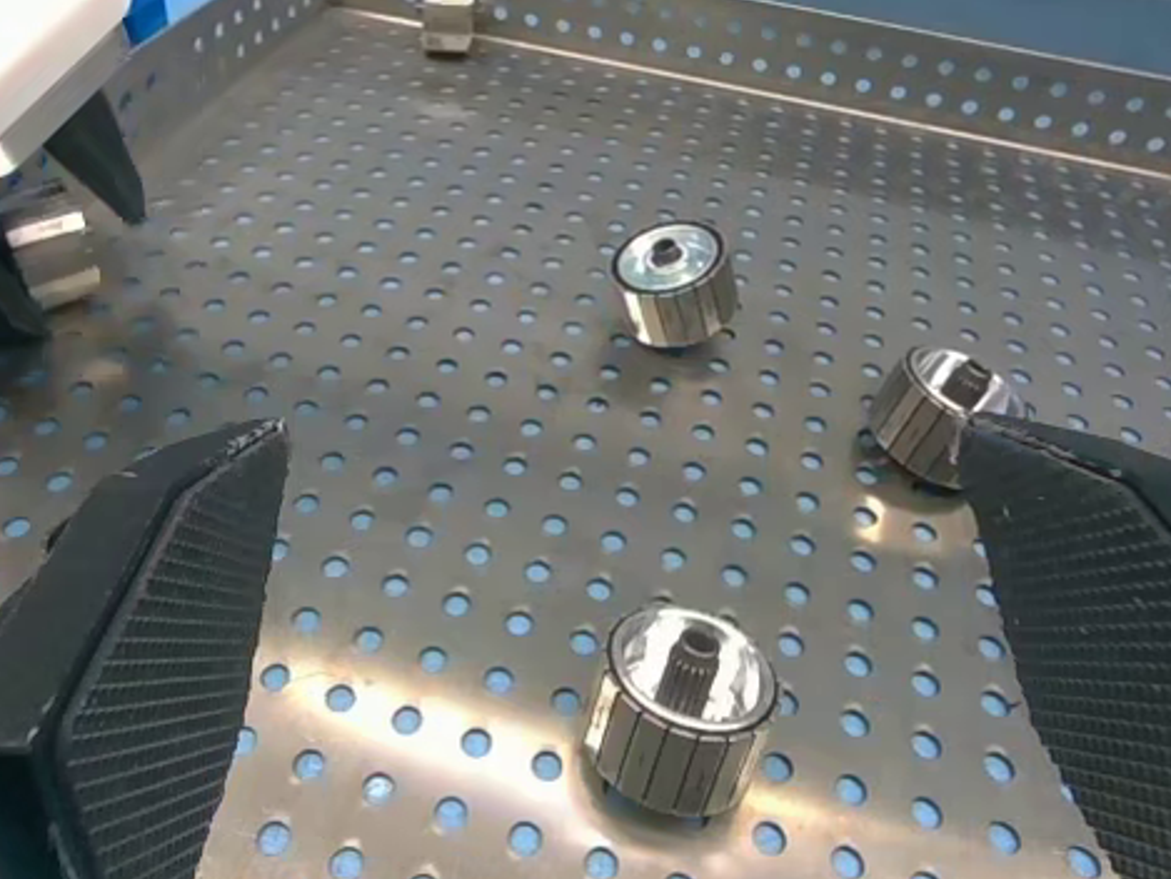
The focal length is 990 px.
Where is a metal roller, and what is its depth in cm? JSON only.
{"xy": [675, 268], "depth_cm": 29.1}
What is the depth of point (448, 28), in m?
0.45
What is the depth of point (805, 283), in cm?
33.7
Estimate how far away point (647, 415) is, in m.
0.29
